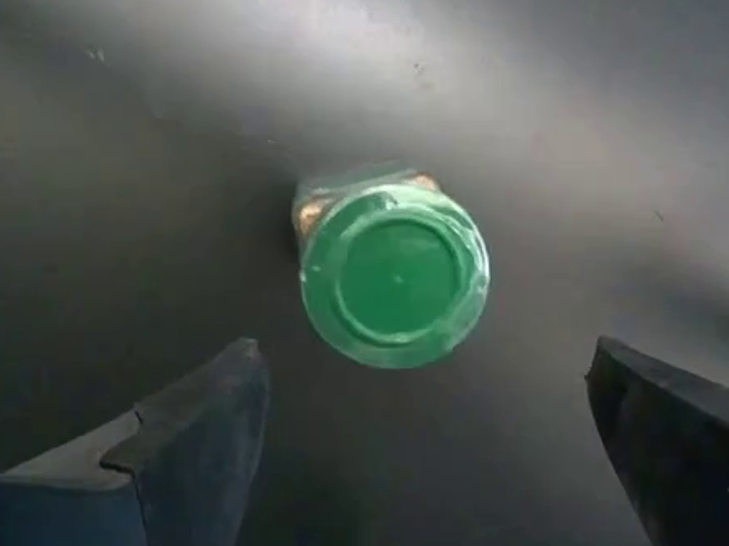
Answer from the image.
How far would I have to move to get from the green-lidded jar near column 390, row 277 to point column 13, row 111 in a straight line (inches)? Approximately 6.9 inches
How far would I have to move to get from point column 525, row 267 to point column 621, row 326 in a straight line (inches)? Approximately 2.3 inches
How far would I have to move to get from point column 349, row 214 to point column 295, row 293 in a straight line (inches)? Approximately 4.7 inches
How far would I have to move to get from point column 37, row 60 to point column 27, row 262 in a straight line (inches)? Approximately 3.1 inches
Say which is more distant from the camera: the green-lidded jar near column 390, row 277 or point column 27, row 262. Point column 27, row 262
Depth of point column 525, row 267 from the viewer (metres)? Approximately 0.241 metres
